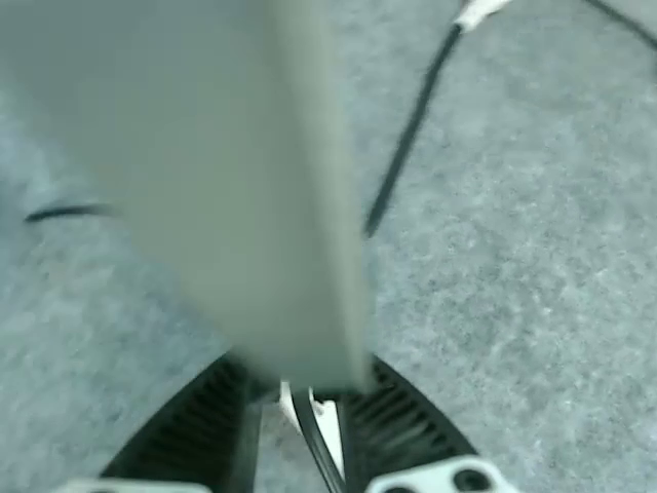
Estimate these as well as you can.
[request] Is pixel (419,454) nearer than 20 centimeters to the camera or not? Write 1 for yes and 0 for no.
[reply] 1
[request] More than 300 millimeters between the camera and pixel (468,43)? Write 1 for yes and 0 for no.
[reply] 0
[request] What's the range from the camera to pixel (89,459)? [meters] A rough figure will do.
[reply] 0.17 meters
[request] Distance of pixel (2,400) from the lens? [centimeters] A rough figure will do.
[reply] 17 centimeters
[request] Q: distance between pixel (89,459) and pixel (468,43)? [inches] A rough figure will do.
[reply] 10 inches
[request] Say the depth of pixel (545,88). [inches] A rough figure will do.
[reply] 10 inches
